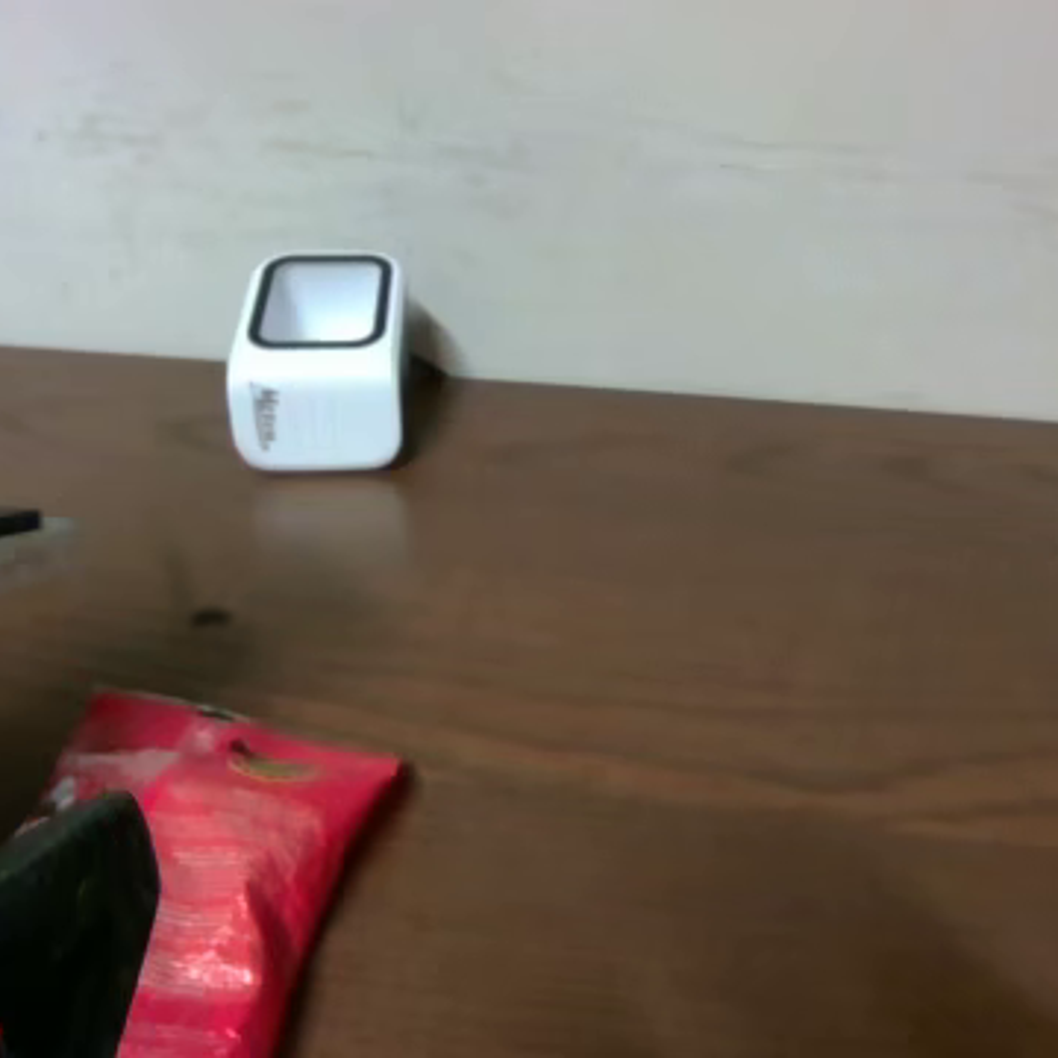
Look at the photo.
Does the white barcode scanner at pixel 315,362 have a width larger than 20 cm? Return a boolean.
false
